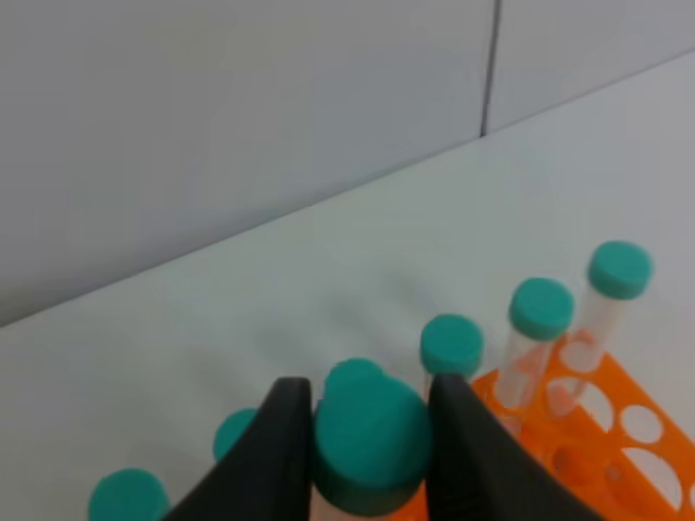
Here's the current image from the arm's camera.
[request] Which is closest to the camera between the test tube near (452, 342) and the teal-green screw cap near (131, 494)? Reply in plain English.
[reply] Going with the teal-green screw cap.
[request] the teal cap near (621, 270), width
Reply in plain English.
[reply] About 2 centimeters, judging by the image.
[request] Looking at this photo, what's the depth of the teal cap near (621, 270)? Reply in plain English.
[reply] The teal cap near (621, 270) sits about 21 centimeters away.
